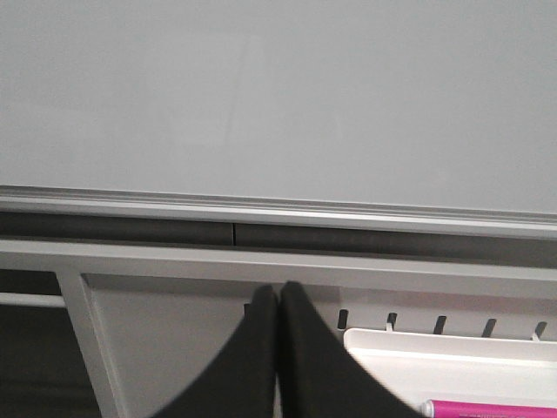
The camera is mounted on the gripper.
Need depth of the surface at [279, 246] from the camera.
Roughly 13.0 in.
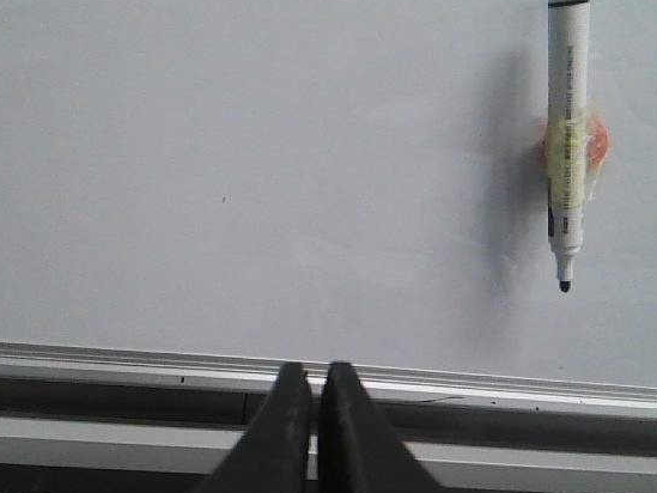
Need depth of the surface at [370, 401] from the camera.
Roughly 3.7 in.
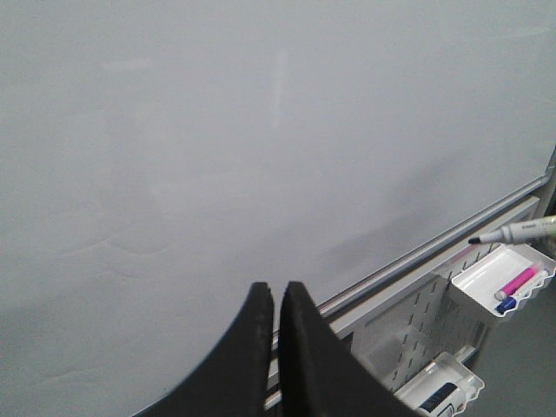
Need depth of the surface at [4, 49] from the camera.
Roughly 6.8 in.
